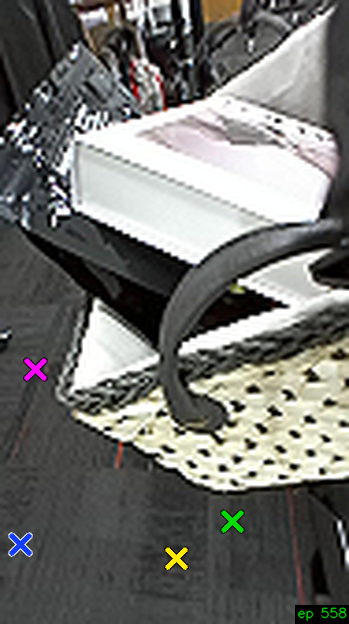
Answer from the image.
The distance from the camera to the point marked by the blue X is 82.4 cm.
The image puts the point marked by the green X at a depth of 77.1 cm.
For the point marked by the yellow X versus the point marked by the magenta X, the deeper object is the point marked by the magenta X.
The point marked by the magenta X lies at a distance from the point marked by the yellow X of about 76.5 cm.
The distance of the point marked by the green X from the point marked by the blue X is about 53.1 cm.
